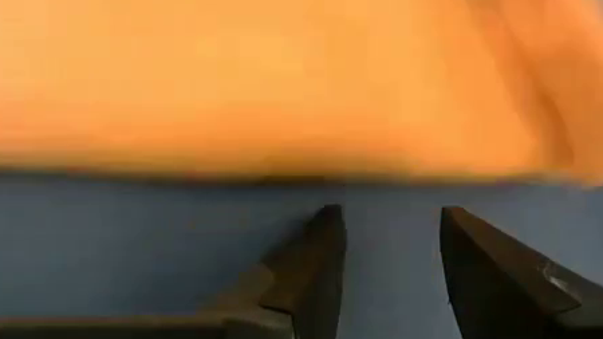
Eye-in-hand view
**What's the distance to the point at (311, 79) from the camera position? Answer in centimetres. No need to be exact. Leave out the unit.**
11

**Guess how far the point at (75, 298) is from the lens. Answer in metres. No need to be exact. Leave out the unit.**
0.08

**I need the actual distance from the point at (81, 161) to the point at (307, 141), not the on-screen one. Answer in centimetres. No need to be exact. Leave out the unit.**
5

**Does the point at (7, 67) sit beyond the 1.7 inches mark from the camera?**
Yep

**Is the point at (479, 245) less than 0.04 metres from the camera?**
Nope

